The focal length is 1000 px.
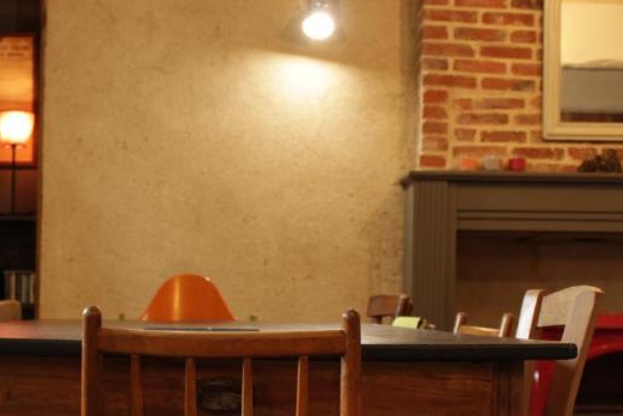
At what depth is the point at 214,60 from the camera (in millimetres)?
5229

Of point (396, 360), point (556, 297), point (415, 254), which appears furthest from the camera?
point (415, 254)

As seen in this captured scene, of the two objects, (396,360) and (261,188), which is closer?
(396,360)

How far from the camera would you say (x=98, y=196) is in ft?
16.7

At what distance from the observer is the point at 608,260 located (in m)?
5.49

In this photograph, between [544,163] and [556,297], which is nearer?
[556,297]

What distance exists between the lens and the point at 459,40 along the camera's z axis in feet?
17.0

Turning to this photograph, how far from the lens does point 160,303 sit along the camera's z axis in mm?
4095

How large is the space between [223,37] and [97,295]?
1492 millimetres

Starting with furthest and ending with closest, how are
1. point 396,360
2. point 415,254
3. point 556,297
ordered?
point 415,254 > point 556,297 > point 396,360

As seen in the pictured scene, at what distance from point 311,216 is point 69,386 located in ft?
12.1

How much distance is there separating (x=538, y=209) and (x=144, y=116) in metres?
2.02

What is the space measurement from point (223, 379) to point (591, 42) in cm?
411

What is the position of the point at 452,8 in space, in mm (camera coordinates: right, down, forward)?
(692, -986, 5168)

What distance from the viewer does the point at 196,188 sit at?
5153 mm

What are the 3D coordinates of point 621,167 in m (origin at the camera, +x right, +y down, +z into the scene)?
(1.50, -0.19, 5.09)

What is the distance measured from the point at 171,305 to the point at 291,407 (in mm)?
2543

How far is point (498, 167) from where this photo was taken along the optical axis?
197 inches

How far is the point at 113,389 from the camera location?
156cm

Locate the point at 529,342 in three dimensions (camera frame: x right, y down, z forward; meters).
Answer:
(0.35, 0.22, 1.65)

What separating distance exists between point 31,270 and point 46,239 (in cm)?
49

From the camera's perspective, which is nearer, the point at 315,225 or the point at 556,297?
the point at 556,297

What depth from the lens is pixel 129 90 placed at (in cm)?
516
